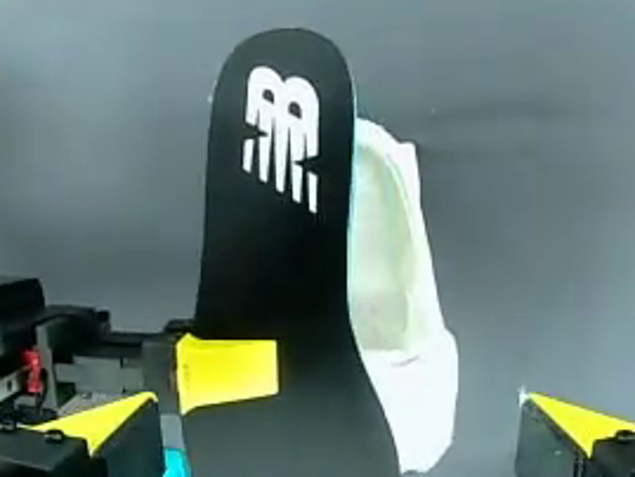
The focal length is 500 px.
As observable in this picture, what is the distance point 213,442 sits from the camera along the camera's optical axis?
0.192m

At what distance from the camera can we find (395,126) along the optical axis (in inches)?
16.55

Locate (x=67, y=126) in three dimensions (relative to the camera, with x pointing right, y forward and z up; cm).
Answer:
(-26.6, 47.2, 11.5)

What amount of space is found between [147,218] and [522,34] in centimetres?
39.1

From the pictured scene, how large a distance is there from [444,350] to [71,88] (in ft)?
1.483

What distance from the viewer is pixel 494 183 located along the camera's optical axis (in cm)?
40.9

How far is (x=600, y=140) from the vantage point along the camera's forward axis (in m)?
0.392

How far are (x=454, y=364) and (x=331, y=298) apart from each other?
26.7 cm

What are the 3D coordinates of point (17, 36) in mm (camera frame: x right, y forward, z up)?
(-360, 481, 233)

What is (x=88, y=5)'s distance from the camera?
463mm

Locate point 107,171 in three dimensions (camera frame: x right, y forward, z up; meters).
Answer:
(-0.211, 0.465, 0.065)

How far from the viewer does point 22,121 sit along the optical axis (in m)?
0.482

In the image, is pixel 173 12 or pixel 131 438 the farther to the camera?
pixel 173 12

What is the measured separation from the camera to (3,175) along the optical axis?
489 mm

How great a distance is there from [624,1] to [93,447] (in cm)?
52.5

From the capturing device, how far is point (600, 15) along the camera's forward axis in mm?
384

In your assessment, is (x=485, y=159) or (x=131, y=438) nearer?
(x=131, y=438)

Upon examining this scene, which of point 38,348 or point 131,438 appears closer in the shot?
point 131,438

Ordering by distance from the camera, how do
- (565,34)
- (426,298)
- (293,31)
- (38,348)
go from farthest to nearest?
(565,34) → (426,298) → (293,31) → (38,348)

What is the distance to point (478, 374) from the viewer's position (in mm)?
419

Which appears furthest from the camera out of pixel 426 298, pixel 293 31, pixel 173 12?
pixel 173 12

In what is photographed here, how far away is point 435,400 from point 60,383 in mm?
298

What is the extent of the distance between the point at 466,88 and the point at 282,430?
0.334 metres
